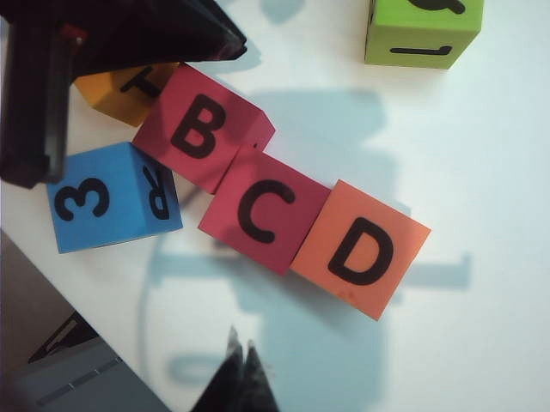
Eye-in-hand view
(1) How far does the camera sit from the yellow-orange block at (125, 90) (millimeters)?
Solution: 211
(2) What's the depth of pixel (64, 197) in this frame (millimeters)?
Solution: 206
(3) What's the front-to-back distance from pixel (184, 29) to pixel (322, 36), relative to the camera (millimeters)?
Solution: 84
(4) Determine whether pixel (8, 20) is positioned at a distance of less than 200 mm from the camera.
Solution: yes
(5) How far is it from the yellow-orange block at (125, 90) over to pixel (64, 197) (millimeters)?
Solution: 65
